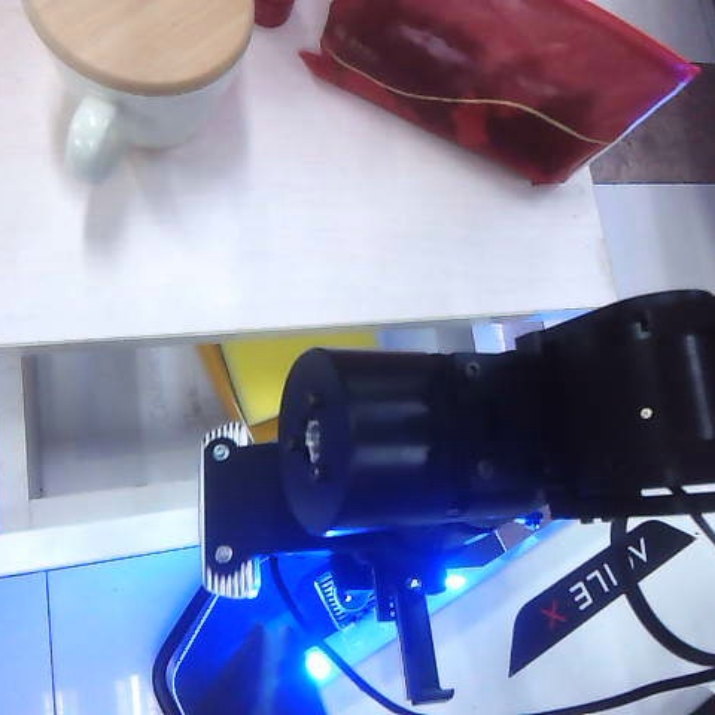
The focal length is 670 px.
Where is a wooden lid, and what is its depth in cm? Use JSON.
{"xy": [133, 45], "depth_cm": 30.5}
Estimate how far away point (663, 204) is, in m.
1.47
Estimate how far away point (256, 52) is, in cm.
41.4
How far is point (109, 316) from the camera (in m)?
0.36
